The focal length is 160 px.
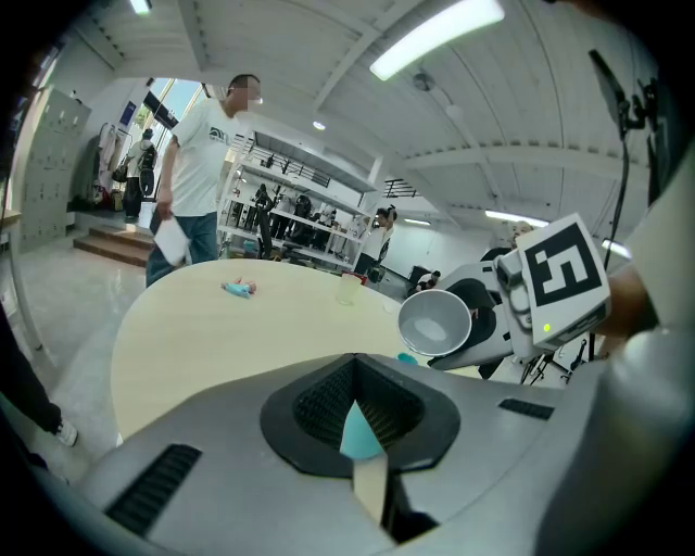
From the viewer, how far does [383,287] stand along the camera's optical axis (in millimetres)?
4082

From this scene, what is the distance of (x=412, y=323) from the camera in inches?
7.32

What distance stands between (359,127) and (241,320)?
3.263 m

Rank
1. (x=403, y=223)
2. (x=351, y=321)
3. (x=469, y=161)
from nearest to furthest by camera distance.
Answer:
(x=351, y=321), (x=469, y=161), (x=403, y=223)

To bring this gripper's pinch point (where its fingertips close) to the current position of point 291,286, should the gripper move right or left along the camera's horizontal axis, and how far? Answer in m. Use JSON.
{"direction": "left", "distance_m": 0.226}

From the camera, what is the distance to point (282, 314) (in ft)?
1.271

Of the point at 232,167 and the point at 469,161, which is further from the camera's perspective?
the point at 469,161

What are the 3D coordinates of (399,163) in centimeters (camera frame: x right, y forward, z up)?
(94.1, 281.3, 225.6)

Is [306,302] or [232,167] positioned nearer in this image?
[306,302]

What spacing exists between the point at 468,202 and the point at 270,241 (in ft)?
13.812

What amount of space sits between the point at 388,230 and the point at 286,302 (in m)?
2.468

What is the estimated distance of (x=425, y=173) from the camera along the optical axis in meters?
2.965

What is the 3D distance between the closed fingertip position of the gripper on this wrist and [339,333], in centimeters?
30.7

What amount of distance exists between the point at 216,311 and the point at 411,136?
3.159m

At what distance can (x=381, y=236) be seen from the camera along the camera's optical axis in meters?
2.637

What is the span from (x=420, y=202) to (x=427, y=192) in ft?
4.611

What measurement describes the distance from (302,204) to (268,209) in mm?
1466

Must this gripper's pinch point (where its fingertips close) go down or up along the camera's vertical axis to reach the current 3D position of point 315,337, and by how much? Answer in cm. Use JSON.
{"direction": "down", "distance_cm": 8.3}

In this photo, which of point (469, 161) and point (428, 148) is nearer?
point (469, 161)

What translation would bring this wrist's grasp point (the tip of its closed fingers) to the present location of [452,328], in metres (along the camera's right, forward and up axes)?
(0.109, 0.059, -0.007)

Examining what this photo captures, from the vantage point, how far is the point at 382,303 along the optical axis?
773mm

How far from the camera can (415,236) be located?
5.385 metres

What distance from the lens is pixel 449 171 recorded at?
250.2 centimetres

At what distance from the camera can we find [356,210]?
2321mm

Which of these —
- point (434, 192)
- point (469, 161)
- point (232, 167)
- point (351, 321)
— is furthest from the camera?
point (434, 192)

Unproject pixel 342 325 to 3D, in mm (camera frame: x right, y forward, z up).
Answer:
(-25, 449, -137)

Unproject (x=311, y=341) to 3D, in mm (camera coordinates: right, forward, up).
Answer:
(-87, 333, -140)
